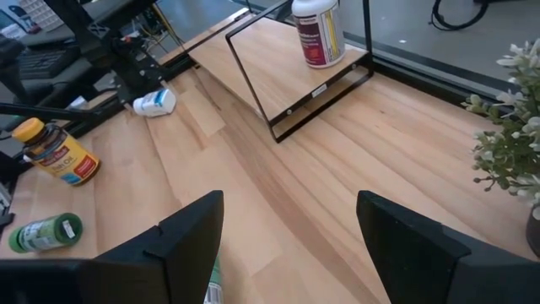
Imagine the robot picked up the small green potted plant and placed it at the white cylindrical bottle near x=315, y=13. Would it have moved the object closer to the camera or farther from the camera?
farther
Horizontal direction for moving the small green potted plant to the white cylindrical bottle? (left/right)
left
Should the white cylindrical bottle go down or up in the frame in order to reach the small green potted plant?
down
